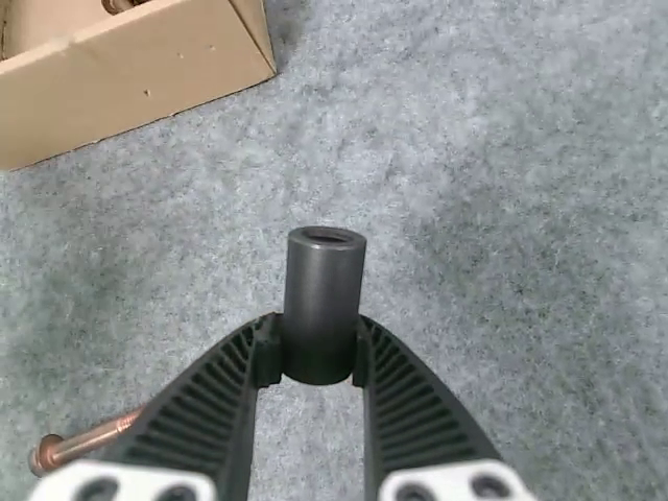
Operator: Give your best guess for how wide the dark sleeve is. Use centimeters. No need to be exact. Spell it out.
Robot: two centimetres
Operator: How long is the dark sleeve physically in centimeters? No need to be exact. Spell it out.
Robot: four centimetres
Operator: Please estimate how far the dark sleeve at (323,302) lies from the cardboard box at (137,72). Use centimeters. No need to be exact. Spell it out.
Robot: nineteen centimetres
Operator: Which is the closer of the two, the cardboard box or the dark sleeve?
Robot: the dark sleeve
